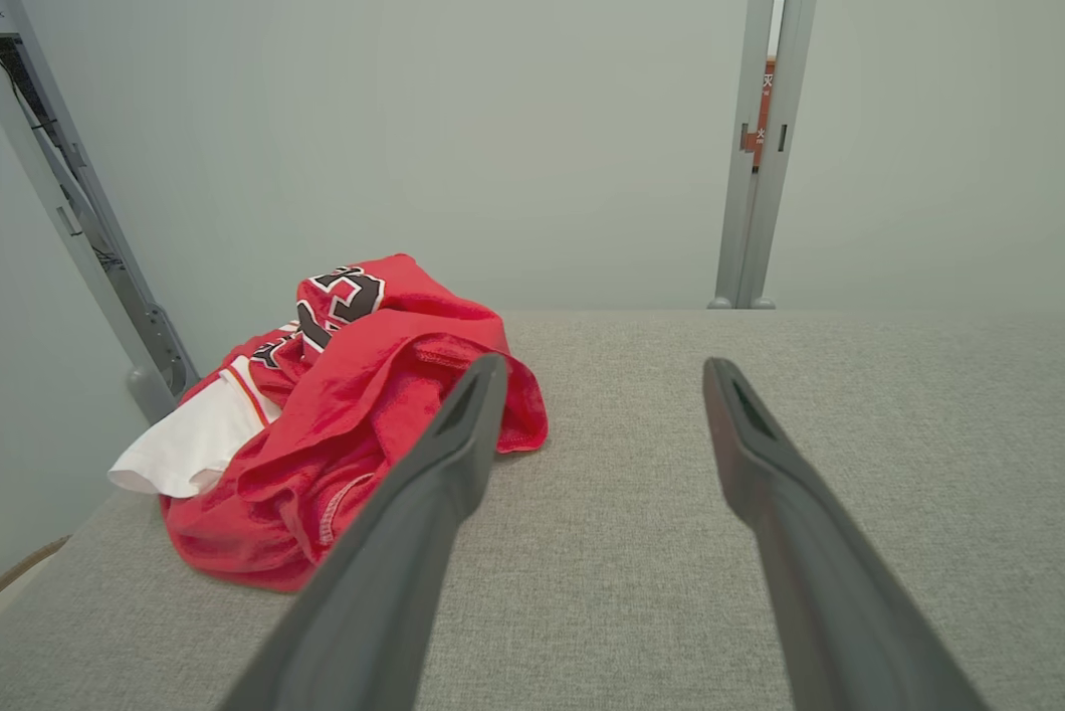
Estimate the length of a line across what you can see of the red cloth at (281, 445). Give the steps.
True size ~ 21.0 cm
Edge pixels: (164, 515), (499, 317)
Size in the image = sqrt((499 - 164)**2 + (515 - 317)**2) = 389 px
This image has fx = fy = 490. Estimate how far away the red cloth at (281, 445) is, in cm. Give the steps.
Depth = focal length * true size / size in the image = 490 * 21.0 / 389 = 26.5 cm
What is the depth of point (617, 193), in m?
0.697
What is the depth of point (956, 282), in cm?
73.8
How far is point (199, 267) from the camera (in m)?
0.778
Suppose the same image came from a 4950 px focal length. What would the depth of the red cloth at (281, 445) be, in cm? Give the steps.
Depth = focal length * true size / size in the image = 4950 * 21.0 / 389 = 267.2 cm
